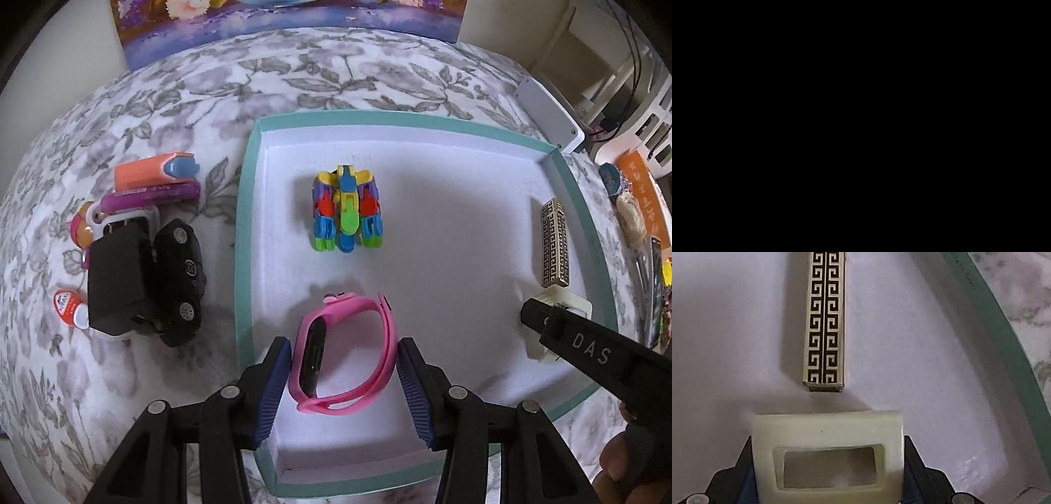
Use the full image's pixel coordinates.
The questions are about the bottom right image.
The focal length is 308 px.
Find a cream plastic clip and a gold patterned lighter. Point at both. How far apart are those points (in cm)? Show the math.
Cream plastic clip: pixel (828, 461), depth ≈ 11.8 cm
Gold patterned lighter: pixel (824, 301), depth ≈ 11.7 cm
Difference in the image plane ≈ 6.3 cm
Depth difference = 11.8 - 11.7 = 0.1 cm
Distance = sqrt(difference in the image plane^2 + depth difference^2) = sqrt(6.3^2 + 0.1^2) = 6.3 cm
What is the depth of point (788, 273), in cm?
14.2
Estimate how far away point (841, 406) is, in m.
0.130
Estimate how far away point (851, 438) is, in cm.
9.7
